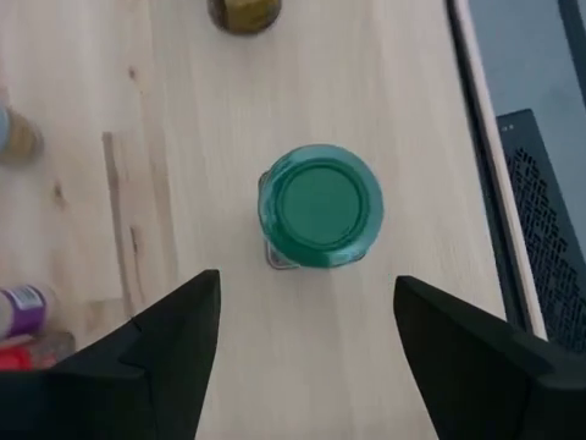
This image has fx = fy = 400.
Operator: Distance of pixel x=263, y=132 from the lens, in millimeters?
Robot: Depth: 253 millimeters.
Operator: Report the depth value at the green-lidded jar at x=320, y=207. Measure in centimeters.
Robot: 14.1 centimeters.
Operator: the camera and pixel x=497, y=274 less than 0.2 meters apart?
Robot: No.
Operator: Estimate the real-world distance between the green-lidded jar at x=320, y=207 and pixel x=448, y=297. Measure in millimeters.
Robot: 60 millimeters or so.
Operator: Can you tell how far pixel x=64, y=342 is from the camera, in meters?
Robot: Approximately 0.352 meters.
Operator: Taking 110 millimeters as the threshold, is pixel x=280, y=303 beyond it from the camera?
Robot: Yes.
